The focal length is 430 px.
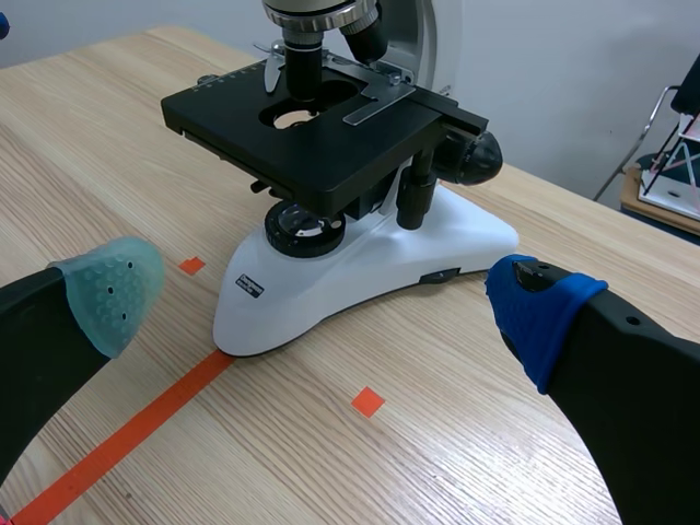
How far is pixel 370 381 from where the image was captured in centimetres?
34.6

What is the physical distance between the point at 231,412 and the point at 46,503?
4.80 inches

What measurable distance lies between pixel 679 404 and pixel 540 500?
28.2 cm

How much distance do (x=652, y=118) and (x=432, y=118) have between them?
1.074 meters

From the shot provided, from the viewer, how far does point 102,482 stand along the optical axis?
0.916ft

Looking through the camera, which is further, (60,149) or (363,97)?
(60,149)

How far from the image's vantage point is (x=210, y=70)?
713 millimetres

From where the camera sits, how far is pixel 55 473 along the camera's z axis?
0.921ft

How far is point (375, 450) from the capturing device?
12.14 inches

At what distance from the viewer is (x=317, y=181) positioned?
0.717 ft

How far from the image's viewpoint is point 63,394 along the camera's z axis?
89mm

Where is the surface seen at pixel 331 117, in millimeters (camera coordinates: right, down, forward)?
(-15, -87, 261)

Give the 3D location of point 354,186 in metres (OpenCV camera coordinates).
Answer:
(-0.001, -0.039, 0.230)

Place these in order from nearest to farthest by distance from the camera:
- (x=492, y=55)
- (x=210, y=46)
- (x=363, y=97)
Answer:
(x=363, y=97) < (x=210, y=46) < (x=492, y=55)

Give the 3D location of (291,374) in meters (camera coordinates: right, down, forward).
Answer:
(-0.053, 0.092, 0.344)

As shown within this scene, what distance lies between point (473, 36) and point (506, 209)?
96.6 centimetres

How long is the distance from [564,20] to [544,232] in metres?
0.969

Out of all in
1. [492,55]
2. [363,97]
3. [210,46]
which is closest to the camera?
[363,97]

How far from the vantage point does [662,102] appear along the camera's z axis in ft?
3.619

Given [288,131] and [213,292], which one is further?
[213,292]

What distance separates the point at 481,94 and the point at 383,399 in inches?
49.48

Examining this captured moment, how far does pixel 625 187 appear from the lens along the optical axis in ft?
3.565

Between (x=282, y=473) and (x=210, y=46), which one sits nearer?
(x=282, y=473)
